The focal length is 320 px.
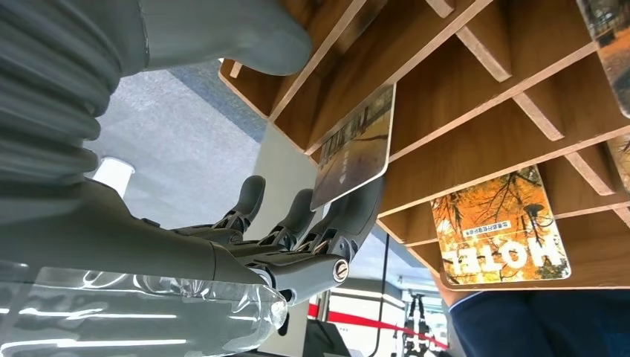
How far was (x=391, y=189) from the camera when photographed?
0.481 ft

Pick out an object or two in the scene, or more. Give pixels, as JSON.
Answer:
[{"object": "card", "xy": [356, 149]}, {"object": "rack", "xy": [460, 97]}]
